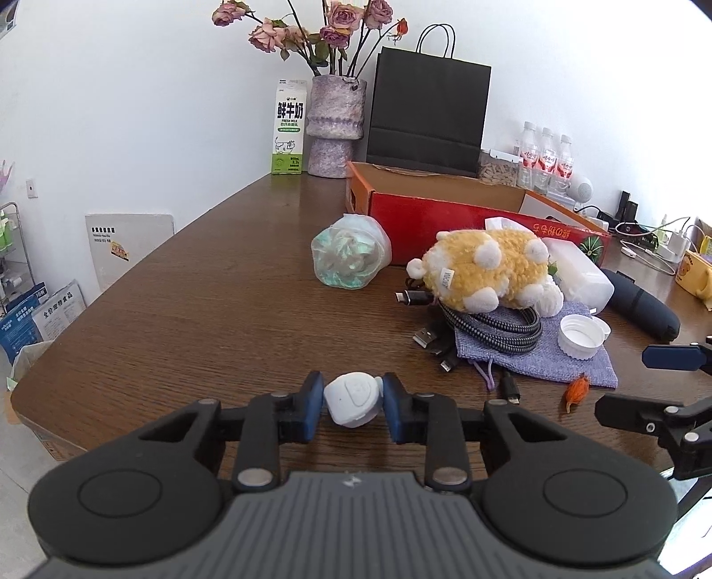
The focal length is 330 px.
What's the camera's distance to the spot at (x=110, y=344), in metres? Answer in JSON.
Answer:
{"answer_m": 0.185}
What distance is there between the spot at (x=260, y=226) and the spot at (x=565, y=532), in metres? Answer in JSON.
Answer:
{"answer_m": 0.415}
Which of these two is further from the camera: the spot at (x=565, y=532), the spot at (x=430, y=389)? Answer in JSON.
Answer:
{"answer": "spot at (x=430, y=389)"}
